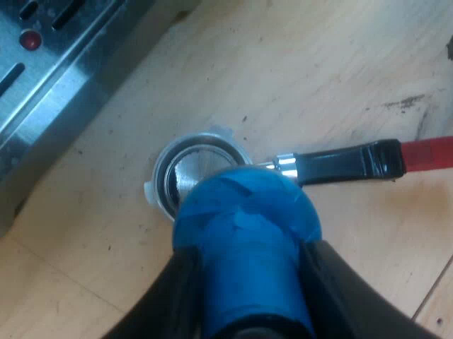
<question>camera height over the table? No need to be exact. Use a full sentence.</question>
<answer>The camera is 282 mm above the table.</answer>
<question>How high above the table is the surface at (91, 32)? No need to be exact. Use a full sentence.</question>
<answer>Relative to the table, the height of the surface at (91, 32) is 55 mm.</answer>
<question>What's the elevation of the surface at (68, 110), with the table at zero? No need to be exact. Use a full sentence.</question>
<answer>Relative to the table, the height of the surface at (68, 110) is 46 mm.</answer>
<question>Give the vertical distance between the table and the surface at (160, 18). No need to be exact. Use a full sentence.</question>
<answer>Measured up from the table, the surface at (160, 18) is at 35 mm.</answer>
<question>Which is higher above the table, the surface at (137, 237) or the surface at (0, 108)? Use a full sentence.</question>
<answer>The one that's higher is the surface at (0, 108).</answer>
